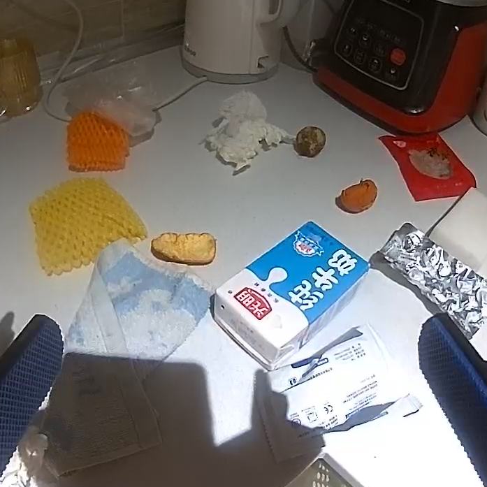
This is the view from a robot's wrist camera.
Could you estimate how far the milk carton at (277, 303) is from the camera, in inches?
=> 11.3 in.
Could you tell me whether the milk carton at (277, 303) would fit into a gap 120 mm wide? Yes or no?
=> Yes.
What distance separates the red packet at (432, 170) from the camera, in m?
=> 0.464 m.
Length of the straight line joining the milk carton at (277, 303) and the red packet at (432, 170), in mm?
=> 285 mm.
